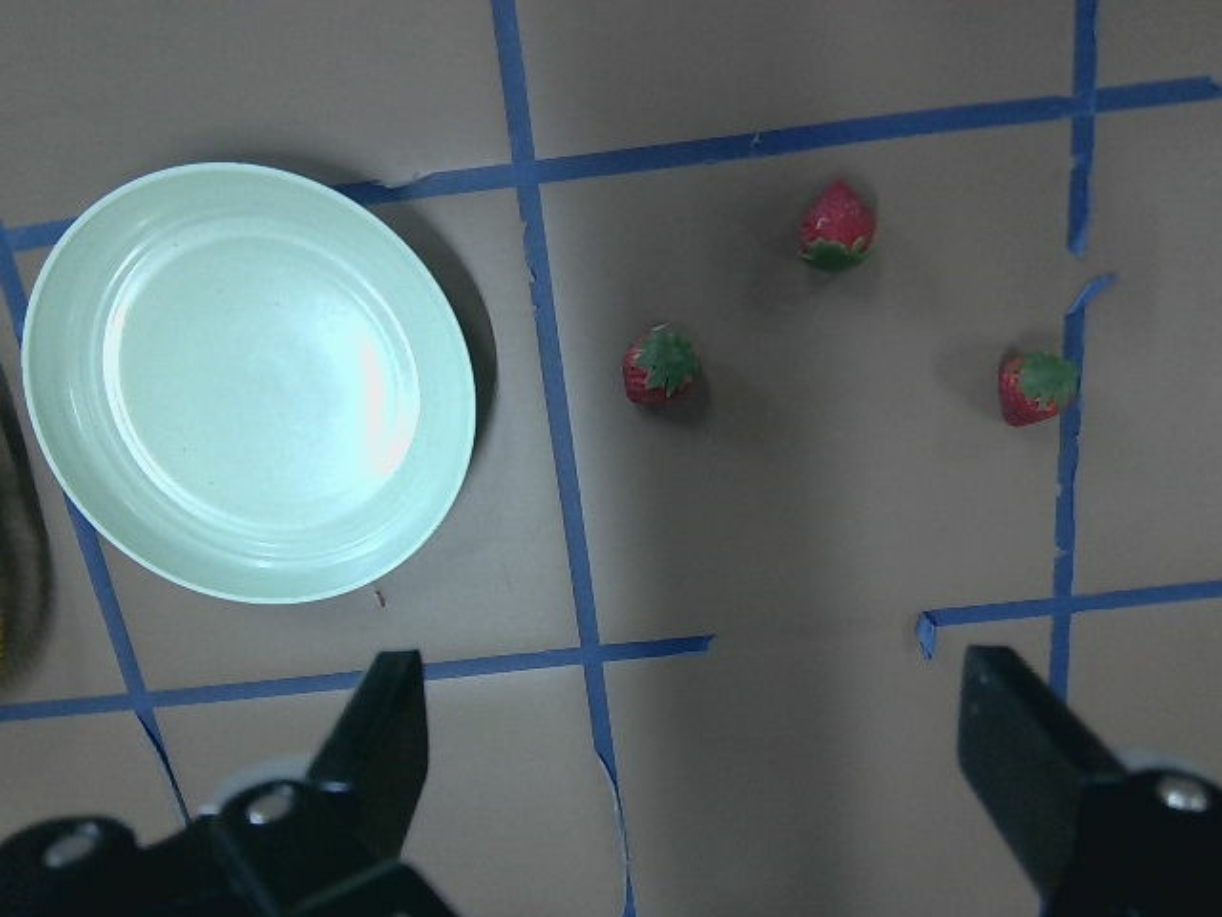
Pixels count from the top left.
Measured across, the small red strawberry near (x=837, y=228) comes to 30 millimeters.
